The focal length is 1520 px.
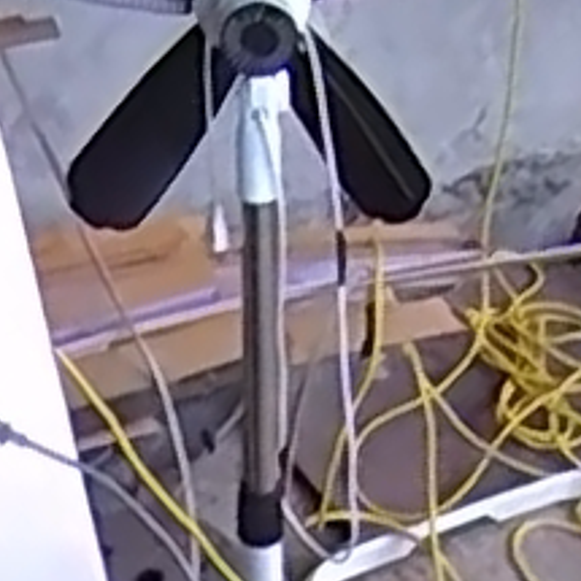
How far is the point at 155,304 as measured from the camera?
1.409m

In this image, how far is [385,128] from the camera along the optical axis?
1.181 m

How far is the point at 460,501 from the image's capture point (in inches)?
69.98

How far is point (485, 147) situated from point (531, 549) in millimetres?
498

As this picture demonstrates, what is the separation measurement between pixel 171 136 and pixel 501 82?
79.2 cm

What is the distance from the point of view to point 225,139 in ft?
3.650

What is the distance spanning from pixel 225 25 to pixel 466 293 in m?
0.978

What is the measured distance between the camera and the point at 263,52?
39.85 inches

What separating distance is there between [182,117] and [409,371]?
29.94 inches

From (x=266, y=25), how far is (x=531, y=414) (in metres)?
0.972

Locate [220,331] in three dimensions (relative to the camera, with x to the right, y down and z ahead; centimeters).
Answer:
(-6.3, 3.6, 136.6)

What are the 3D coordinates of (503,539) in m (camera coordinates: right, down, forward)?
(0.234, 0.274, 1.723)

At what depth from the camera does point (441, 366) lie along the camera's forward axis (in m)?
1.953

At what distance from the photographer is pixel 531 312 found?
6.450ft

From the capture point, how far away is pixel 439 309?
5.578ft

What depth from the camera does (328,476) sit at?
163.9 cm

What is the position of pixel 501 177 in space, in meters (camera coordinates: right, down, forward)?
(0.270, -0.147, 1.983)
